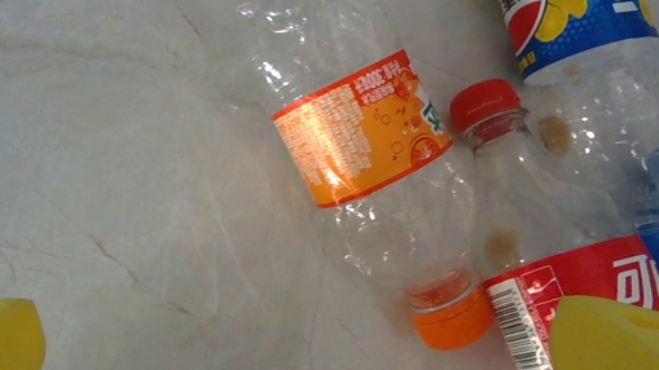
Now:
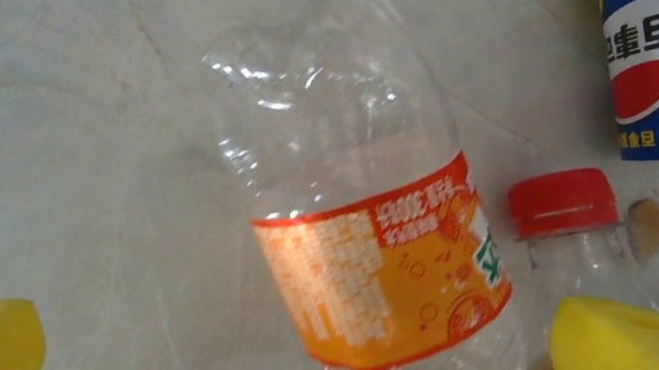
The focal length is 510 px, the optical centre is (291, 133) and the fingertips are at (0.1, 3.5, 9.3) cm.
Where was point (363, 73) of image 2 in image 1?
[336, 6]
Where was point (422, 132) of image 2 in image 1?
[377, 39]
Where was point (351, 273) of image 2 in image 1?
[344, 127]
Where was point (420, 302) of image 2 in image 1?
[390, 140]
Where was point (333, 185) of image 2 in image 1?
[325, 74]
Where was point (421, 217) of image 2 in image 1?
[383, 85]
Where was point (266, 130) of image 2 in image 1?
[279, 47]
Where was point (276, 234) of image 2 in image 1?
[293, 115]
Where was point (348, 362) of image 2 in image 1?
[351, 194]
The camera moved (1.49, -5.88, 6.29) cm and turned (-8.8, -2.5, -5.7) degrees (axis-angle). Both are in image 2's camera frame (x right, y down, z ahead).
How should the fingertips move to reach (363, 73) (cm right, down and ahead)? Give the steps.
Same point in image 1: (336, 6)
Lens distortion: small
With the camera's turn undone = (336, 6) rotated by (8.8, 2.5, 5.7) degrees = (379, -75)
Parallax in y = -75 − 73 = -148 px
Pixels from centre = -75 − 133 = -208 px
Depth = (focal length × move down − pixels from centre × move ahead) ÷ parallax = (510 × (-5.88) − (-208) × 6.29) ÷ (-148) = (-2998.8 − (-1308.32)) ÷ (-148) = -1690.48 ÷ (-148) = 11.4 cm
Right of the camera = (x − centre x) × depth ÷ focal length = (363 − 291) × 11.4 ÷ 510 = 1.6 cm
Down from the camera = (y − centre y) × depth ÷ focal length = (73 − 133) × 11.4 ÷ 510 = -1.3 cm
From the fingertips = (right, down, depth) − fingertips = (1.6, -1.3, 11.4) − (0.1, 3.5, 9.3) = (1.5, -4.8, 2.1) cm
Between the fingers? no
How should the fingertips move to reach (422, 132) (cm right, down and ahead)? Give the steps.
Same point in image 1: (377, 39)
Lens distortion: small
With the camera's turn undone = (377, 39) rotated by (8.8, 2.5, 5.7) degrees = (417, -35)
Parallax in y = -35 − 132 = -167 px
Pixels from centre = -35 − 133 = -168 px
Depth = (focal length × move down − pixels from centre × move ahead) ÷ parallax = (510 × (-5.88) − (-168) × 6.29) ÷ (-167) = (-2998.8 − (-1056.72)) ÷ (-167) = -1942.08 ÷ (-167) = 11.6 cm
Right of the camera = (x − centre x) × depth ÷ focal length = (422 − 291) × 11.6 ÷ 510 = 3.0 cm
Down from the camera = (y − centre y) × depth ÷ focal length = (132 − 133) × 11.6 ÷ 510 = 0.0 cm
From the fingertips = (right, down, depth) − fingertips = (3.0, 0.0, 11.6) − (0.1, 3.5, 9.3) = (2.9, -3.5, 2.3) cm
Between the fingers? no
